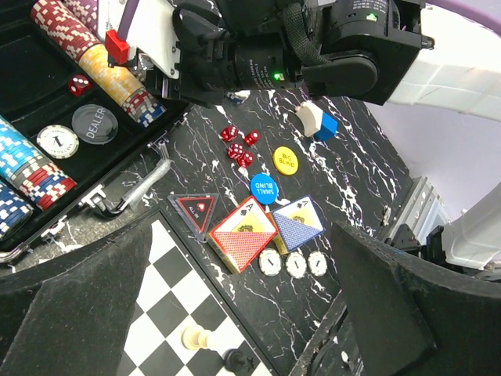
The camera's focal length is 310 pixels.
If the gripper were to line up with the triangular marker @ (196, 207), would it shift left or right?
Left.
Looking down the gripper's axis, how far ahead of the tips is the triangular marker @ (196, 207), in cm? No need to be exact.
Approx. 16 centimeters.
